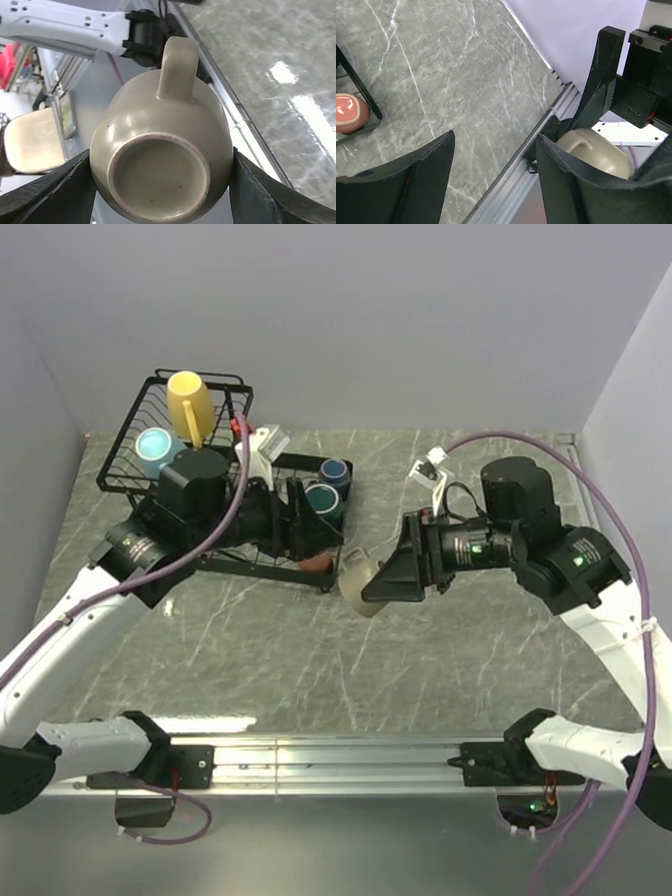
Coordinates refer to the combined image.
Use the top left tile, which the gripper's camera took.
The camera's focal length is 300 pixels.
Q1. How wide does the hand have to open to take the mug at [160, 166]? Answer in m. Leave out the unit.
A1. 0.06

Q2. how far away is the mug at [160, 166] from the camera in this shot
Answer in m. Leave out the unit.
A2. 0.11

